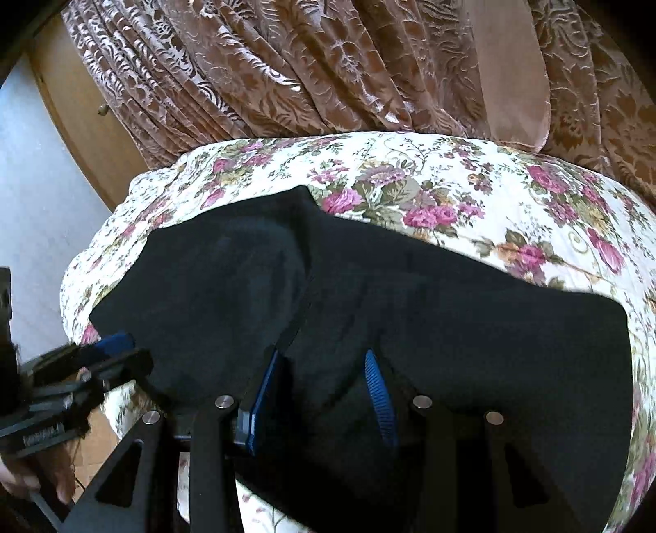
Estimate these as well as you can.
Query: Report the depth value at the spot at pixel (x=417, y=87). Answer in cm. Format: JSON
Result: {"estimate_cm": 30.7}
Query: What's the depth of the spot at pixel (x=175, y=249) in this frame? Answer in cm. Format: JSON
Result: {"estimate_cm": 26.7}
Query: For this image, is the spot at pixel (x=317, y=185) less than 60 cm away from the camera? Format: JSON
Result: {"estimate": true}
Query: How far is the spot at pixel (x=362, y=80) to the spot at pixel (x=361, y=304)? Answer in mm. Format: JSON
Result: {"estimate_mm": 428}
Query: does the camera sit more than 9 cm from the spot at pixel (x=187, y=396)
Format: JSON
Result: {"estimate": true}
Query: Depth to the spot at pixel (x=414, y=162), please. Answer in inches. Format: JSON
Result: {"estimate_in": 11.6}
